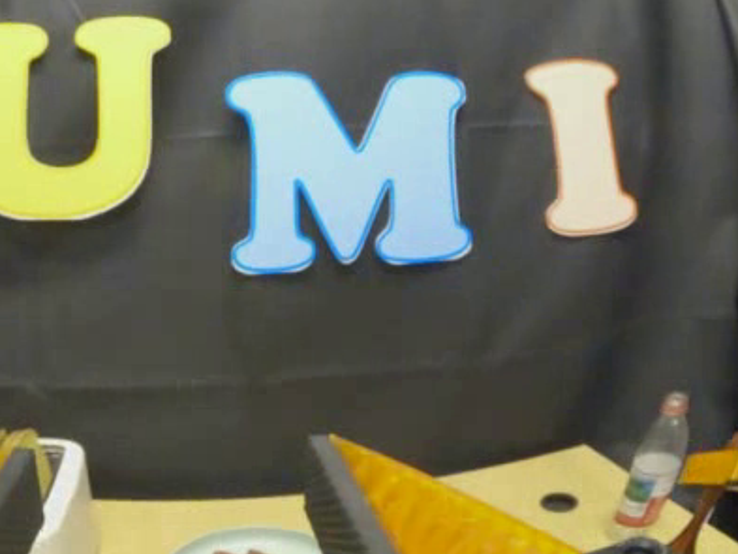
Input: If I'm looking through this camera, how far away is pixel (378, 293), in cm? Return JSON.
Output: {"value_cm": 90.8}
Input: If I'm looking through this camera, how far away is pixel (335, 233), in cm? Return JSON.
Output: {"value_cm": 87.2}
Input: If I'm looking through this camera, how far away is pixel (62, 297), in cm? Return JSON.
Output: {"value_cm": 78.9}
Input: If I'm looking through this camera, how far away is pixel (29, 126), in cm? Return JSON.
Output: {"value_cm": 74.1}
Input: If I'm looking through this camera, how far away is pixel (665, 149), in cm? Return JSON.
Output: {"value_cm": 99.9}
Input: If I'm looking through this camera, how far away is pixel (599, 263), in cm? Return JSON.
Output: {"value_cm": 100.2}
